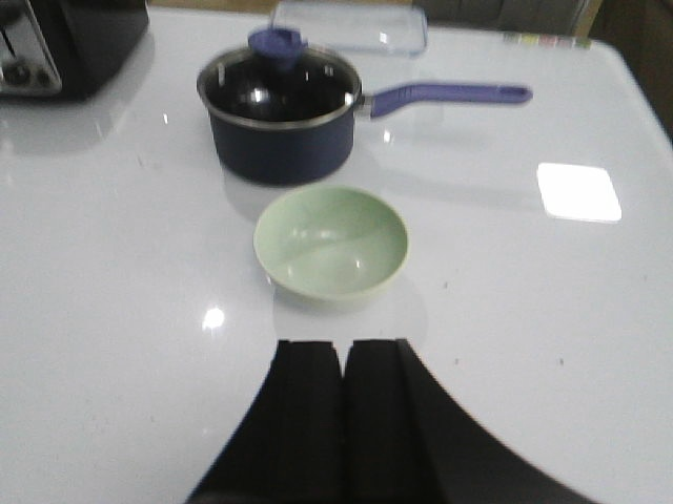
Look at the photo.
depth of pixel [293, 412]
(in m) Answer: Approximately 0.090m.
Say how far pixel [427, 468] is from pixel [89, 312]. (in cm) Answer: I get 43.8cm.
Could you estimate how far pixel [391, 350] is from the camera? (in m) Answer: I'd say 0.114m.
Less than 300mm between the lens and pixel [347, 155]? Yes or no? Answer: No
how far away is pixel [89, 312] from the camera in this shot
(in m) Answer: About 0.452m from the camera.
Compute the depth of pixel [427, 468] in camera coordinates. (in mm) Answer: About 78mm from the camera.
